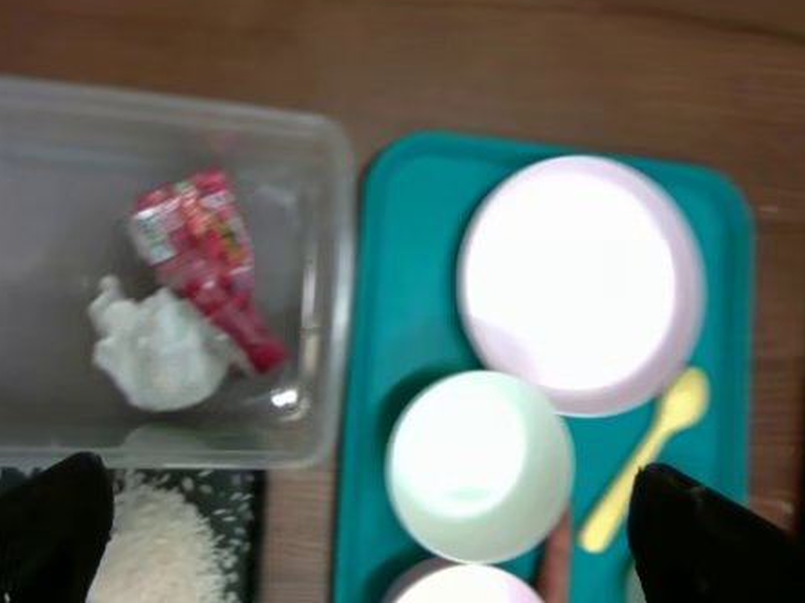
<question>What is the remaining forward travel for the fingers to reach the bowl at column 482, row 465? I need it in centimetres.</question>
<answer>The bowl at column 482, row 465: 23.5 cm.</answer>
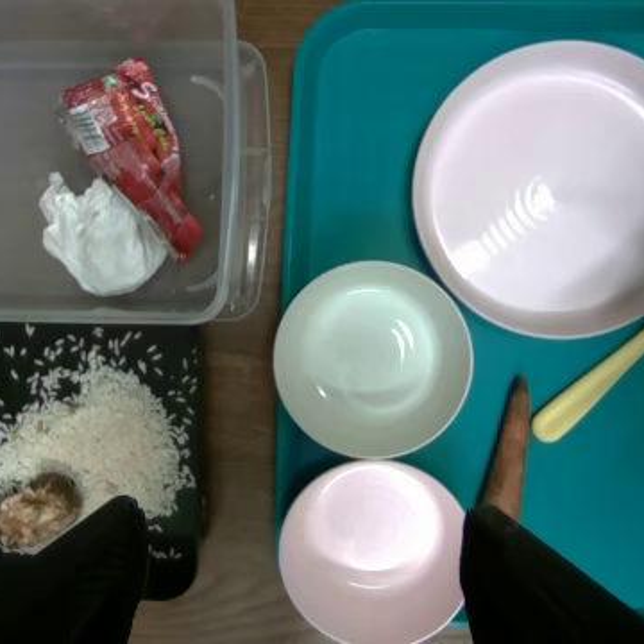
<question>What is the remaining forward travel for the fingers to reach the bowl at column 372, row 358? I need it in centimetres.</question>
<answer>The bowl at column 372, row 358: 26.6 cm.</answer>
